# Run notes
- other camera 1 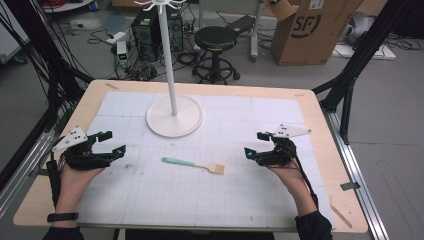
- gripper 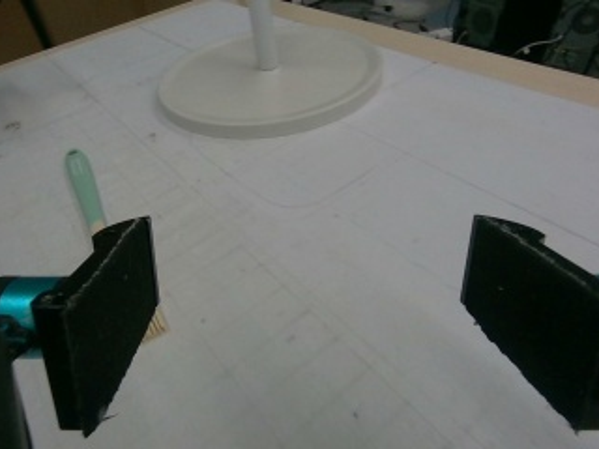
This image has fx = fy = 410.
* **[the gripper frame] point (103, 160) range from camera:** 31 cm
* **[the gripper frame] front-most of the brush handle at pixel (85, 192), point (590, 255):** point (590, 255)
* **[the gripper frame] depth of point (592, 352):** 7 cm
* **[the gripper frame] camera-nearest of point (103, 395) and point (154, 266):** point (103, 395)
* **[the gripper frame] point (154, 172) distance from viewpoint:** 29 cm
